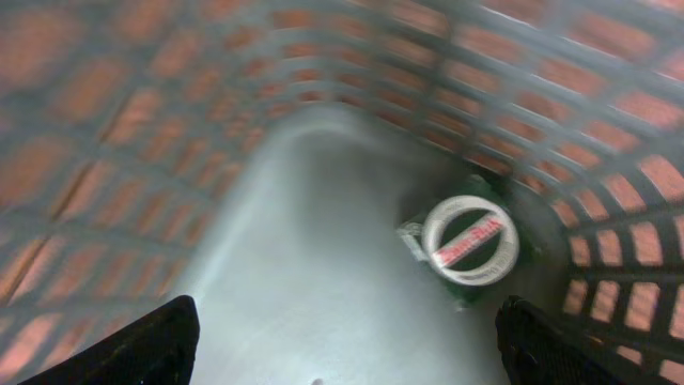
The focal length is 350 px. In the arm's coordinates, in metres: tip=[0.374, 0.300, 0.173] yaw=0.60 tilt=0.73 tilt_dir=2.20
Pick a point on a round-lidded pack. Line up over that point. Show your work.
Round-lidded pack: at (469, 237)
Going straight down, the gripper lands at: (349, 301)
Offset right in the picture ≈ 0.081 m
Offset up in the picture ≈ 0.042 m
Picture right, in the arm's axes = (cos(yaw), sin(yaw)) = (cos(0.60), sin(0.60)) = (0.825, 0.565)
Picture up, in the arm's axes = (-sin(yaw), cos(yaw)) = (-0.565, 0.825)
Move = offset right · picture right + offset up · picture up = 0.081 · (0.825, 0.565) + 0.042 · (-0.565, 0.825) = (0.043, 0.080) m
Target = tip + move = (0.374, 0.300) + (0.043, 0.080) = (0.417, 0.380) m
Length of the move = √(0.043² + 0.080²) = 0.091 m
Lined up before moving (within 0.02 m)? 0.091 ≥ 0.02, so no
